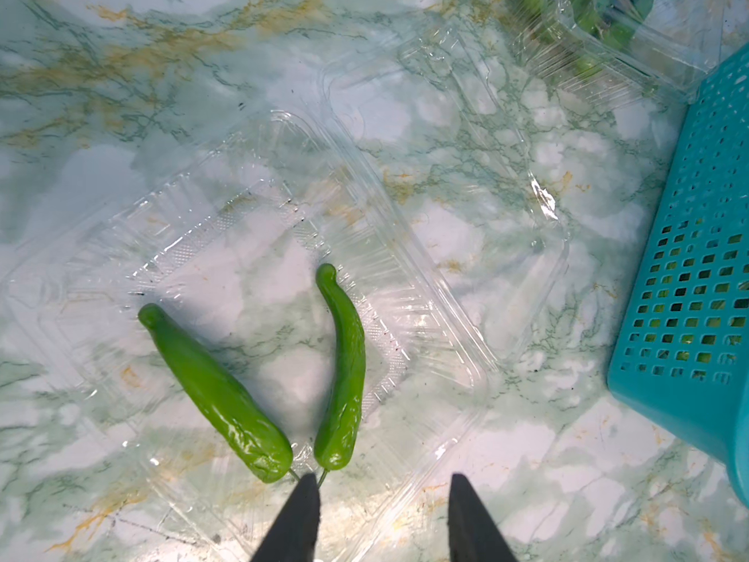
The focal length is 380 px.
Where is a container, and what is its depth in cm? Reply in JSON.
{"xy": [412, 103], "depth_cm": 24.1}
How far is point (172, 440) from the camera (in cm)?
19.2
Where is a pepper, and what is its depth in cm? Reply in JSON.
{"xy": [229, 409], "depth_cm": 18.2}
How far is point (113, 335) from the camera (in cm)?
18.4
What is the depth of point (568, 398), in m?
0.279
